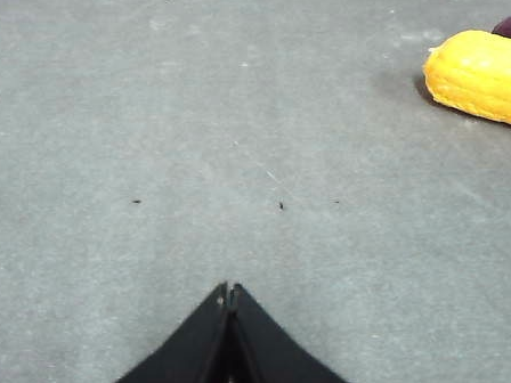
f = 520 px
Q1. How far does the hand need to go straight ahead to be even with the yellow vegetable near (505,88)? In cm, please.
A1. 17.4 centimeters in the pointing direction.

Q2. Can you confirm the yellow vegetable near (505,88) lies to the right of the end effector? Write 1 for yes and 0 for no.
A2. 1

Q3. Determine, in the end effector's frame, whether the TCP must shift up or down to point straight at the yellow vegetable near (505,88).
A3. Shift up.

